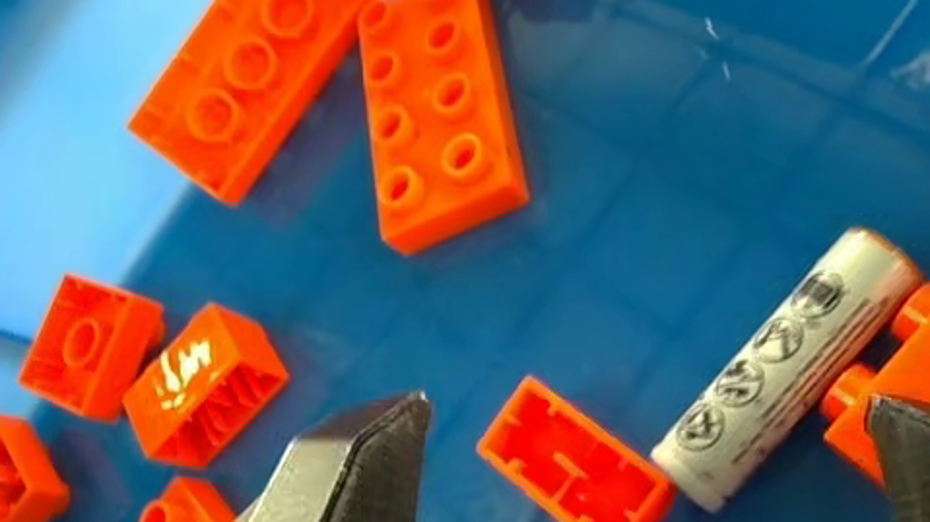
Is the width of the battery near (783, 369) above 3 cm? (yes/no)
no
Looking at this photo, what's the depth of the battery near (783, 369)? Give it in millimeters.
121
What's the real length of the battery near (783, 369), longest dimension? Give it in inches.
2.0
